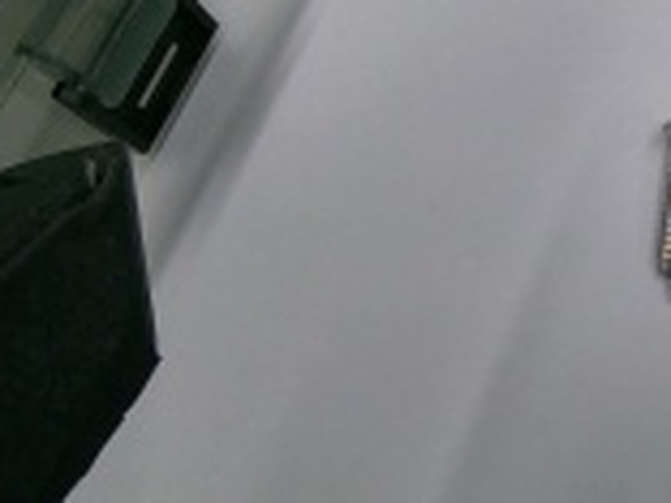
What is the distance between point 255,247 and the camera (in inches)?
6.47

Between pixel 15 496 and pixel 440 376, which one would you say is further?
pixel 440 376

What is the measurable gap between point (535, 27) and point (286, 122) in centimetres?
4.7

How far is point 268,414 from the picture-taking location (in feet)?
0.514

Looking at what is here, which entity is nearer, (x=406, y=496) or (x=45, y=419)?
(x=45, y=419)

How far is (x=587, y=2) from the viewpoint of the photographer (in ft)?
0.516

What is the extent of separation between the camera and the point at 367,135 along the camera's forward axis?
6.44 inches

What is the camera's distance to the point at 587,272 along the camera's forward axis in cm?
14.6

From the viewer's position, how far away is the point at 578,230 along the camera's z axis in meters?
0.148

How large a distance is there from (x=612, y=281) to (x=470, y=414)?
3.0 centimetres

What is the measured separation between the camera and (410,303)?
0.154m

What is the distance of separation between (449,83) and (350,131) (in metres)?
0.019

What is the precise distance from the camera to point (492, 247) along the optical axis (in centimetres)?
15.2

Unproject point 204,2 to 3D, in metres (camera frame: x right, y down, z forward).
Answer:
(-0.023, -0.047, 0.179)

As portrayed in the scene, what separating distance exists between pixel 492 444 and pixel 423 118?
5.6 cm

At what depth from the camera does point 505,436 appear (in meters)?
0.144

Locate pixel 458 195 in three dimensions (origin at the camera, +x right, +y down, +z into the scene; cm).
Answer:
(2.1, -0.9, 15.6)

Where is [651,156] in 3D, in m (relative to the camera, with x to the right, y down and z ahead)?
(0.052, -0.015, 0.147)

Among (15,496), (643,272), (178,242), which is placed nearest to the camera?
(15,496)

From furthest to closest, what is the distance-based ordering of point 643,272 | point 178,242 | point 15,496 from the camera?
point 178,242 > point 643,272 > point 15,496

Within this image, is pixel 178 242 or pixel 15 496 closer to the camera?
pixel 15 496

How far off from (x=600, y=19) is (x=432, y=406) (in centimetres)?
7.2
